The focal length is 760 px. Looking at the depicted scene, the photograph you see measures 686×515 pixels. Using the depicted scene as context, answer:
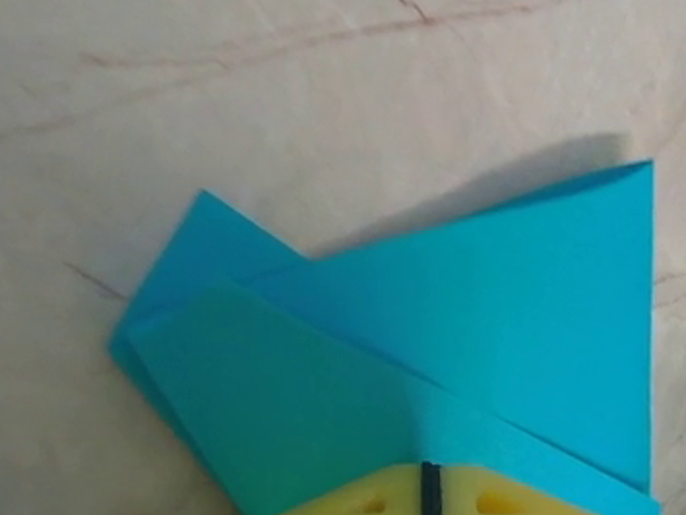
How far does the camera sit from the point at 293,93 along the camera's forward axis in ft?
0.250

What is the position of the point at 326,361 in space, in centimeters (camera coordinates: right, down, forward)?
(-0.2, 1.1, 8.3)

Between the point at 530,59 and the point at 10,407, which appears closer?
the point at 10,407

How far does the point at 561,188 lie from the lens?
4.00 inches

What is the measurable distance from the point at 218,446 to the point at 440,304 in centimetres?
3.0

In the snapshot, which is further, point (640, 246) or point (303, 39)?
point (640, 246)

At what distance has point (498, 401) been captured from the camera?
10.0 cm

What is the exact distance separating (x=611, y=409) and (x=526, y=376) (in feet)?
0.073

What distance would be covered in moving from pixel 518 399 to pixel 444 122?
0.040m

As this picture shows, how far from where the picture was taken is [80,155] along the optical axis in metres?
0.066

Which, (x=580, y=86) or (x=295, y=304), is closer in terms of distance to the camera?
(x=295, y=304)

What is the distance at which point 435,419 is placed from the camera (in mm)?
93

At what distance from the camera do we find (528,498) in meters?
0.079

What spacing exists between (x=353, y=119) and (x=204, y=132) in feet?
0.056

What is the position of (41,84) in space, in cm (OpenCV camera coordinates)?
(-2.4, -1.4, 6.3)

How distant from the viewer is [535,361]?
0.337ft

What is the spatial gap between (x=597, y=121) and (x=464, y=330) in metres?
0.038

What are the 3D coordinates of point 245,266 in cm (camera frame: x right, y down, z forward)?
(-0.9, 0.1, 7.6)

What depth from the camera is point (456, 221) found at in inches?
3.57

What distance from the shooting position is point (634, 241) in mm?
109
